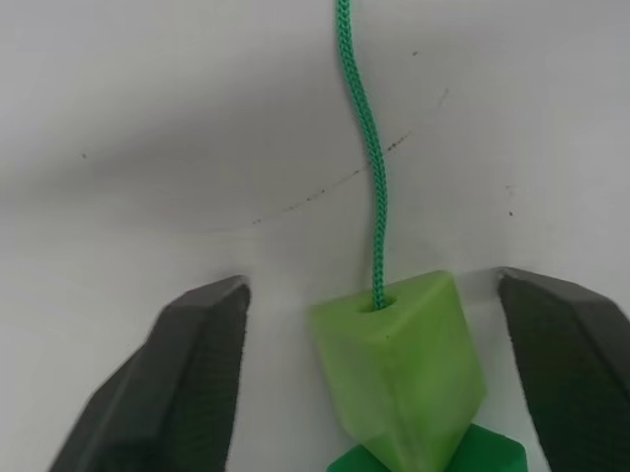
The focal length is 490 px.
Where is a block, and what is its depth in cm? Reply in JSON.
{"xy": [401, 366], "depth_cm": 7.9}
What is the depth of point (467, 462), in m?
0.087
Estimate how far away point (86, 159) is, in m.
0.099
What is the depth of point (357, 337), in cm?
8.1
